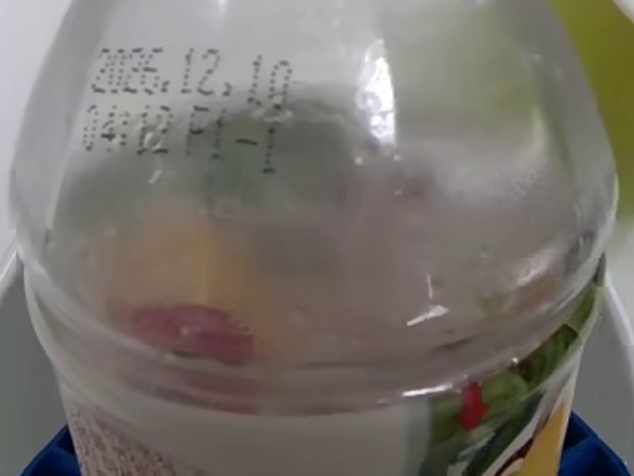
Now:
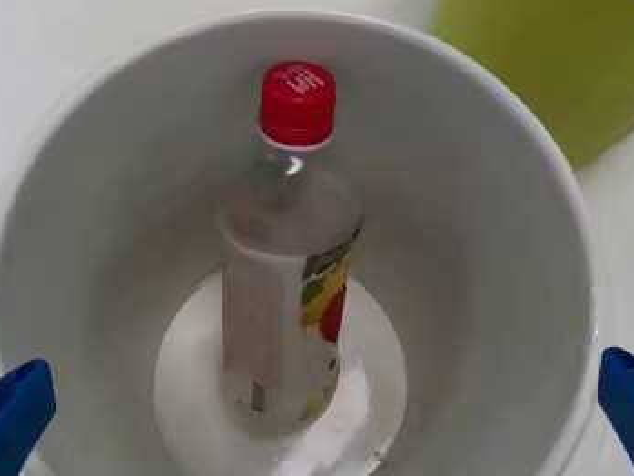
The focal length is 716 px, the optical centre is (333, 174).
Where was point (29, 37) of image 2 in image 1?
[47, 19]
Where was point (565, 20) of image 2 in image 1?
out of view
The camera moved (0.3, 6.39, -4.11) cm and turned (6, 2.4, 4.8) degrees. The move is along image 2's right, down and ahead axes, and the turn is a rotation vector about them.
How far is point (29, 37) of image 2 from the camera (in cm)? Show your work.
Match in image 1: (47, 19)
Lens distortion: small
Without the rotation = (47, 19) rotated by (-6, -2.4, -4.8) degrees = (7, 119)
Parallax in y = 119 - 37 = 82 px
Pixels from centre = 119 - 174 = -55 px
Depth = (focal length * move down - pixels from centre * move ahead) / parallax = (716 * 6.39 - (-55) * (-4.11)) / 82 = (4575.24 - 226.05) / 82 = 4349.19 / 82 = 53.0 cm
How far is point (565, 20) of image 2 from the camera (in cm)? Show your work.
Match in image 1: out of view, so can't triangulate
Depth ~ 34.0 cm
